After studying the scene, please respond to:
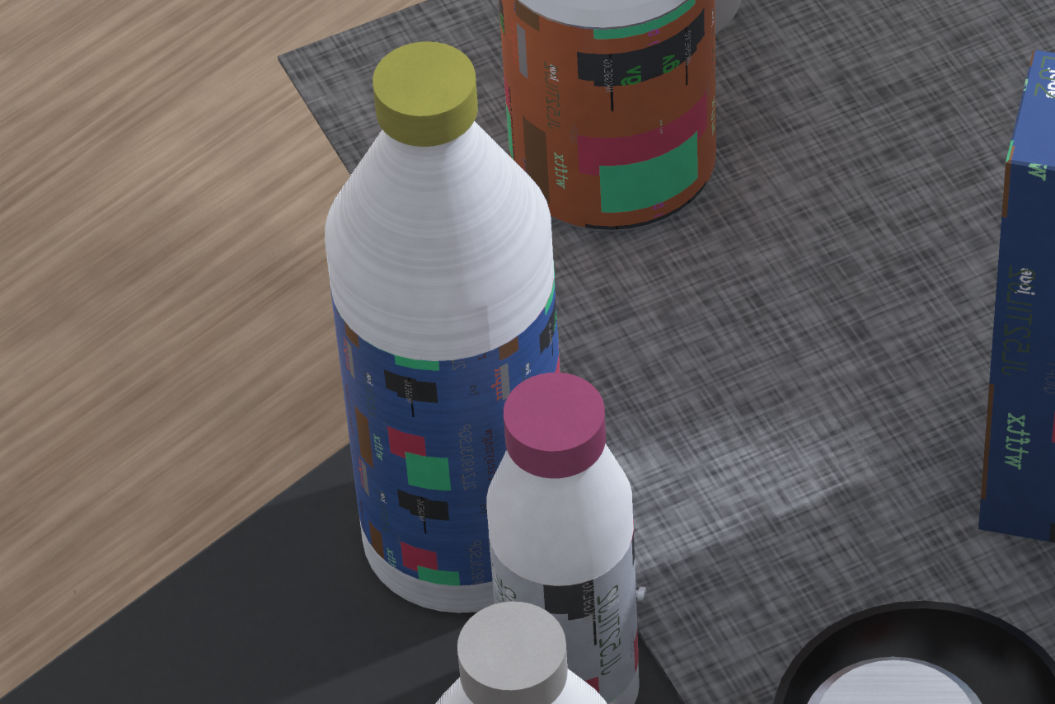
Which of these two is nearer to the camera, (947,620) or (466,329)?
(466,329)

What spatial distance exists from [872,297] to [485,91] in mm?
171

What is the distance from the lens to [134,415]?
215.6cm

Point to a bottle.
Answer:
(568, 528)

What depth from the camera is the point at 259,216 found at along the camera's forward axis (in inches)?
88.48

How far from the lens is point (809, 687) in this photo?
123.5 cm

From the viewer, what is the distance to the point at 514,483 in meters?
1.17

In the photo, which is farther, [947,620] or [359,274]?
[947,620]

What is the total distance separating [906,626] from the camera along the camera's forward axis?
124.6 centimetres

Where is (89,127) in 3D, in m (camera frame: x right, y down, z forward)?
(-0.258, -0.132, 2.299)

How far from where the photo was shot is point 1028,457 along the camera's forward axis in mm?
1254

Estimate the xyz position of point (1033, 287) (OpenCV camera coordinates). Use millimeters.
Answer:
(155, -20, 1191)

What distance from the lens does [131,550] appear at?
2.10 m

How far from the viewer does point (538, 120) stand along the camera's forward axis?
4.417 ft

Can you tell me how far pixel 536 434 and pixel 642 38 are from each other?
206mm

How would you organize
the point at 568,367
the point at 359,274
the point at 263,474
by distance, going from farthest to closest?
the point at 263,474, the point at 568,367, the point at 359,274

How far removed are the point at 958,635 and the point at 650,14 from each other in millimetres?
231

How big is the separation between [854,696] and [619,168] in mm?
314
